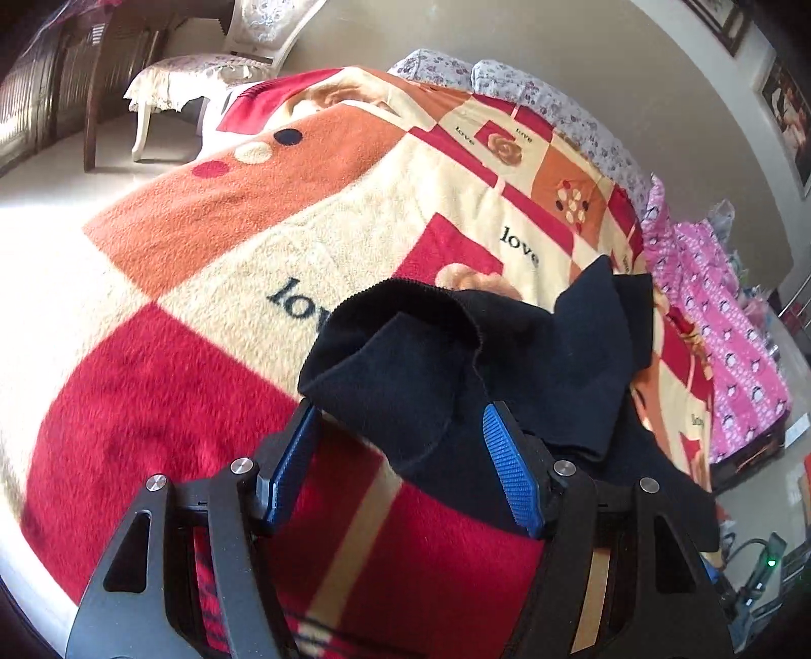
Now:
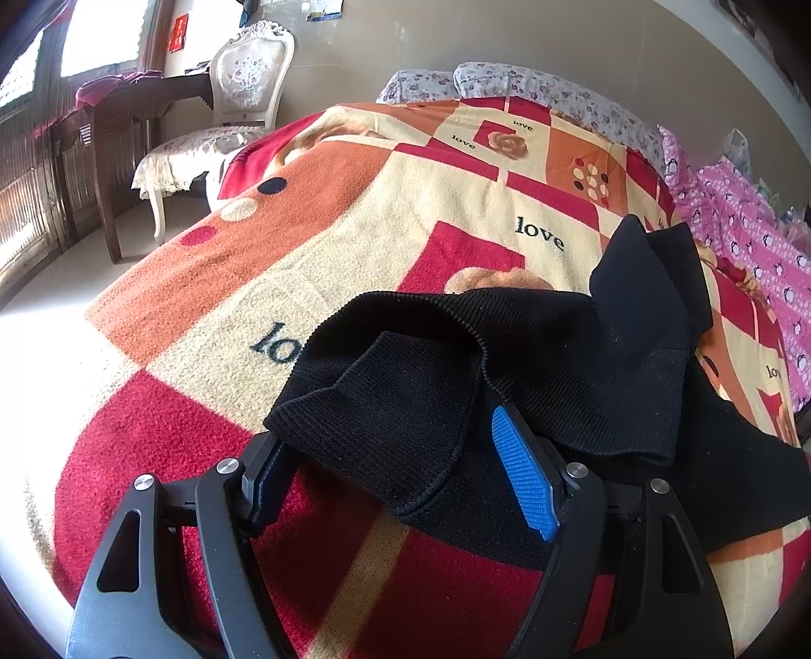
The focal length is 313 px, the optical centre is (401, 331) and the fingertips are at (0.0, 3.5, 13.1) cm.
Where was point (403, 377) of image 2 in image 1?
[410, 356]
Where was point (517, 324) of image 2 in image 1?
[501, 327]
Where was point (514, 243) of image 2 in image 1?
[497, 250]
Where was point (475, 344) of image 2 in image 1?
[474, 340]
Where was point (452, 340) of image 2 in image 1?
[450, 330]
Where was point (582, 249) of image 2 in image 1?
[553, 269]
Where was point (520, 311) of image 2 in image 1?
[503, 317]
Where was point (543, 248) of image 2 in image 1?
[520, 260]
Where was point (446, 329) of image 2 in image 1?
[452, 321]
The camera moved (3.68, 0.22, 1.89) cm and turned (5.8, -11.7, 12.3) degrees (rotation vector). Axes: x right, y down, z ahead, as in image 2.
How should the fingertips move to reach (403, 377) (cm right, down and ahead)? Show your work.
In image 1: (410, 356)
Lens distortion: small
Corrected for the turn = (410, 356) rotated by (-5.8, 11.7, -12.3) degrees = (484, 380)
Parallax in x = 484 - 403 = 81 px
Pixels from centre = 484 - 401 = 83 px
Depth = (focal length * move right - pixels from centre * move ahead) / parallax = (313 * 3.68 - 83 * 1.89) / 81 = (1151.84 - 156.87) / 81 = 994.97 / 81 = 12.3 cm
Right of the camera = (x - centre x) * depth / focal length = (403 - 401) * 12.3 / 313 = 0.1 cm
Down from the camera = (y - centre y) * depth / focal length = (377 - 331) * 12.3 / 313 = 1.8 cm
Offset = (right, down, depth) - fingertips = (0.1, 1.8, 12.3) - (0.0, 3.5, 13.1) = (0.1, -1.7, -0.8) cm
Between the fingers? maybe
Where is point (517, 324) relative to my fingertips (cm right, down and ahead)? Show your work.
In image 1: (501, 327)
Lens distortion: small
Corrected for the turn = (501, 327) rotated by (-5.8, 11.7, -12.3) degrees = (577, 329)
Parallax in x = 577 - 517 = 60 px
Pixels from centre = 577 - 401 = 176 px
Depth = (focal length * move right - pixels from centre * move ahead) / parallax = (313 * 3.68 - 176 * 1.89) / 60 = (1151.84 - 332.64) / 60 = 819.2 / 60 = 13.7 cm
Right of the camera: about 5.3 cm
Down from the camera: about -0.3 cm
Offset = (right, down, depth) - fingertips = (5.3, -0.3, 13.7) - (0.0, 3.5, 13.1) = (5.3, -3.8, 0.6) cm
Between the fingers? no
